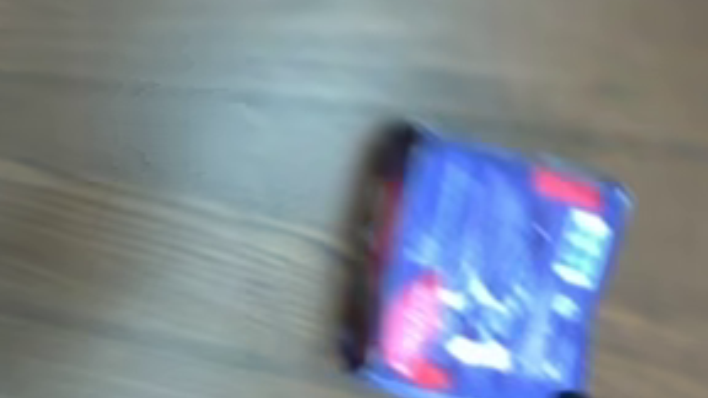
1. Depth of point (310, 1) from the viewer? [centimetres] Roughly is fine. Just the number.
42
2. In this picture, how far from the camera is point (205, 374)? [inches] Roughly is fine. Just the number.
17
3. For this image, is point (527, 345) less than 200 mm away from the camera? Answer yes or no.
No
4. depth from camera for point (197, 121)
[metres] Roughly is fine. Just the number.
0.41
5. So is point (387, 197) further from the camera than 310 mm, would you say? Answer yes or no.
Yes
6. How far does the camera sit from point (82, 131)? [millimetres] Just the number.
394
